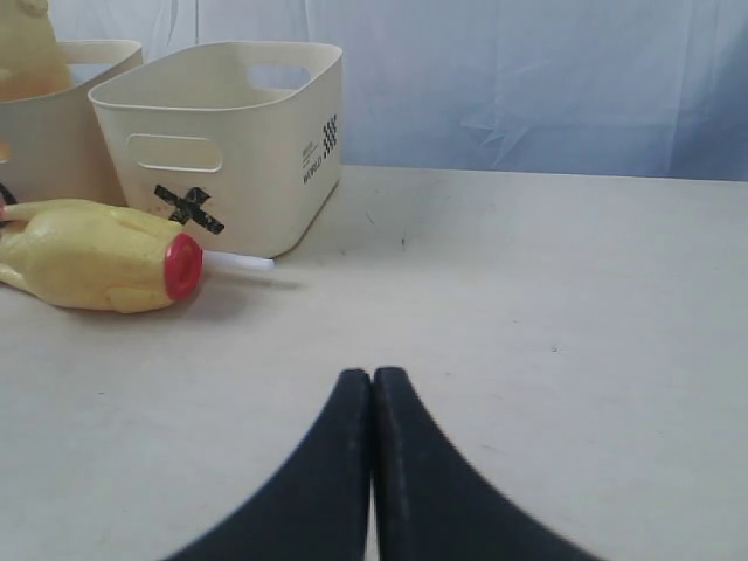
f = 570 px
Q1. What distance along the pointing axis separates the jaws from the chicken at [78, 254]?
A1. Approximately 287 mm.

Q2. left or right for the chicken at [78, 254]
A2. Left.

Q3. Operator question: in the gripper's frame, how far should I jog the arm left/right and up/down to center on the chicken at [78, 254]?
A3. Left: 204 mm, down: 70 mm.

